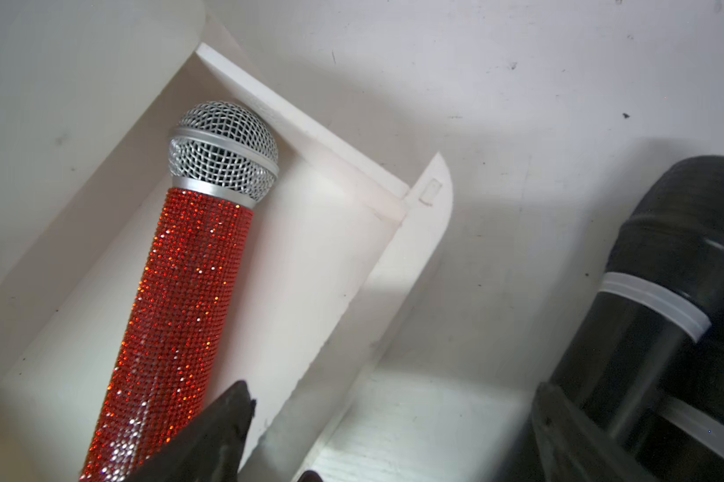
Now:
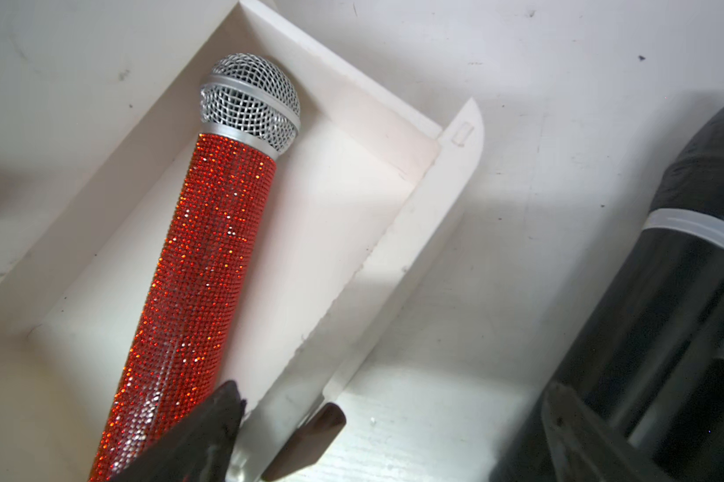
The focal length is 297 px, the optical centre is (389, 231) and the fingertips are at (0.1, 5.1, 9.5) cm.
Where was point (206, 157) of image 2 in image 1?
[178, 214]
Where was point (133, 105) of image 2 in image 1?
[76, 168]
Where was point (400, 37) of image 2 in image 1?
[379, 85]
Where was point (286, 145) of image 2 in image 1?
[265, 193]
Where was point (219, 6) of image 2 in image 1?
[173, 58]
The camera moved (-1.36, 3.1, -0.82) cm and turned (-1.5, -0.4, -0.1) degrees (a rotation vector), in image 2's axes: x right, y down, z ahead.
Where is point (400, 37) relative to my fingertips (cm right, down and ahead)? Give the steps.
In image 1: (379, 85)
Lens distortion: small, but non-square pixels can throw off triangulation
Estimated depth ≈ 20.1 cm
Right of the camera ≈ 0.7 cm
Down from the camera ≈ -12.2 cm
Offset = (right, down, depth) - fingertips = (0.7, -12.2, 20.1) - (0.1, 5.1, 9.5) = (0.6, -17.3, 10.6) cm
Is that point where the fingertips would close? no
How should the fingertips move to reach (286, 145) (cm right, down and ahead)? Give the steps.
In image 1: (265, 193)
Lens distortion: small, but non-square pixels can throw off triangulation
Estimated depth ≈ 16.9 cm
Right of the camera ≈ -5.9 cm
Down from the camera ≈ -4.5 cm
Offset = (right, down, depth) - fingertips = (-5.9, -4.5, 16.9) - (0.1, 5.1, 9.5) = (-6.0, -9.6, 7.4) cm
Is that point where the fingertips would close? no
